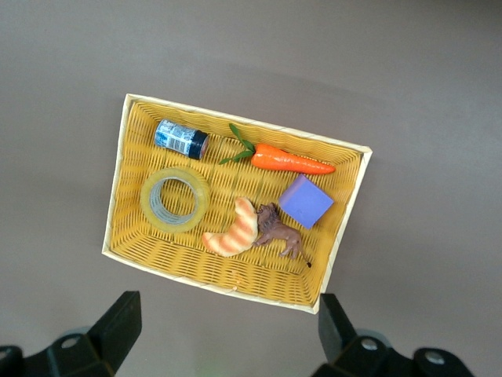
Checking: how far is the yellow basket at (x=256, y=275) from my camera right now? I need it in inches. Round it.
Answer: 22 inches
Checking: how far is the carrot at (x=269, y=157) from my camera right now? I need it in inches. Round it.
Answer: 20 inches
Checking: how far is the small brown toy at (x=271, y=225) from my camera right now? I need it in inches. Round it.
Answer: 21 inches
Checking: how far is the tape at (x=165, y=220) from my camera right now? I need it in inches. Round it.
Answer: 20 inches
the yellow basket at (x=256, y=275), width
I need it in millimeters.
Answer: 381 millimeters
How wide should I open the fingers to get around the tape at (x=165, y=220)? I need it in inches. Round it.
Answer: 4 inches
